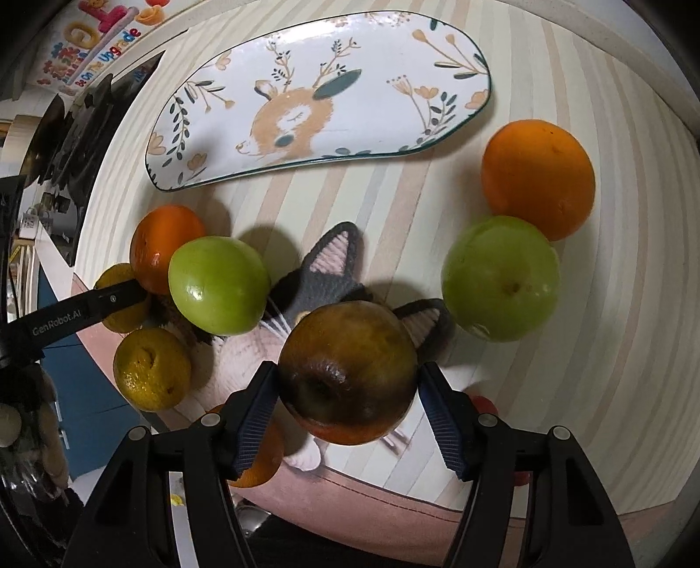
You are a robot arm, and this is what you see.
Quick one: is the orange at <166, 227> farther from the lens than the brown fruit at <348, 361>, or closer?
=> Farther.
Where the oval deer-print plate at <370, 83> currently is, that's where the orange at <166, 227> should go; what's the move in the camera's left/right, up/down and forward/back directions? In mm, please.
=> 129 mm to the right, 104 mm up, 6 mm forward.
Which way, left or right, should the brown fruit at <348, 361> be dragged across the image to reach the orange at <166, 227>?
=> Left.
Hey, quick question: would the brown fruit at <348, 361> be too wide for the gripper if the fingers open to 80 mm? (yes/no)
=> No.
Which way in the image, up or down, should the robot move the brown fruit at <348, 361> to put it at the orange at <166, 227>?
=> Up.
